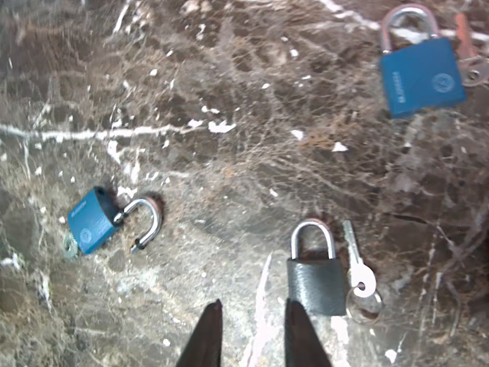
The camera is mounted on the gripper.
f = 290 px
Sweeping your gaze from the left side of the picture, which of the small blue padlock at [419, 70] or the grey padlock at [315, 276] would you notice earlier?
the grey padlock
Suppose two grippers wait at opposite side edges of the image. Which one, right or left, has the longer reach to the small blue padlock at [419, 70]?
left
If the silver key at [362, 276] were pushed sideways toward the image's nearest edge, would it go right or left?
right
